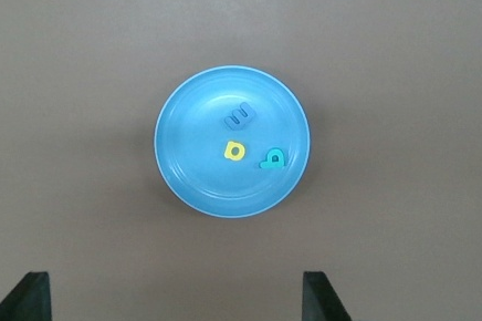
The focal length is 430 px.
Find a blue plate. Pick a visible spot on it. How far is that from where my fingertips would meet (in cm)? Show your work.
Where the fingertips would meet: pixel (177, 281), depth: about 16.4 cm
Blue plate: pixel (231, 133), depth: about 56.2 cm
Forward = object depth - fingertip depth = 56.2 - 16.4 = 39.8 cm
Right of the fingertips: about 4.6 cm
Down from the fingertips: about -4.3 cm
Straight-line distance = sqrt(forward^2 + right^2 + down^2) = sqrt(39.8^2 + 4.6^2 + (-4.3)^2) = 40.3 cm
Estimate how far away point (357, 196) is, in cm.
57.6
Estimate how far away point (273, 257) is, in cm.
59.2
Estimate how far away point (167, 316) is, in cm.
61.0
